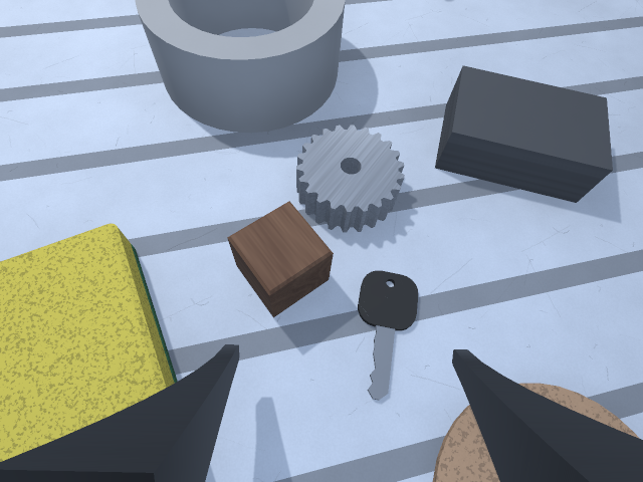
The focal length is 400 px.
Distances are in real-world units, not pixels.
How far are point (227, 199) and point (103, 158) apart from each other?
0.072 m

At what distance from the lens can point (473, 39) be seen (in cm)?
27.6

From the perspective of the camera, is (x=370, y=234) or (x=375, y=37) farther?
(x=375, y=37)

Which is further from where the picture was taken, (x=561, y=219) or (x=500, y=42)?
(x=500, y=42)

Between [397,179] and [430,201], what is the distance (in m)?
0.029

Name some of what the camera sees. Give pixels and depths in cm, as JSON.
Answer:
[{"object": "key", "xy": [386, 319], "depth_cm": 17.9}, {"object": "gear", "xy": [342, 189], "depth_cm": 19.0}, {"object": "sponge", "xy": [75, 338], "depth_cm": 14.7}, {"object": "block", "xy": [281, 257], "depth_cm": 16.0}]

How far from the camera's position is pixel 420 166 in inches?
8.80

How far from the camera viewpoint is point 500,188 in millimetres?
219

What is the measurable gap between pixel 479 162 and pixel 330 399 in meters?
0.139

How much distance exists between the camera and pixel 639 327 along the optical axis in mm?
186

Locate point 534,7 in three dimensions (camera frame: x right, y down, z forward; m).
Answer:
(0.157, -0.172, 0.297)

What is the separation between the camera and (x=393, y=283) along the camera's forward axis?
190 millimetres

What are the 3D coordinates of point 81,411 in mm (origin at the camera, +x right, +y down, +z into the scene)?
(-81, 57, 136)

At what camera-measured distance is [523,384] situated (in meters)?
0.168

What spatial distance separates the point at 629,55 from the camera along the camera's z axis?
277mm

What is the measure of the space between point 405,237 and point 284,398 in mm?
95

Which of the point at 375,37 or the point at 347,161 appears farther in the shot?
the point at 375,37

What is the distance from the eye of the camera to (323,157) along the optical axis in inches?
7.80
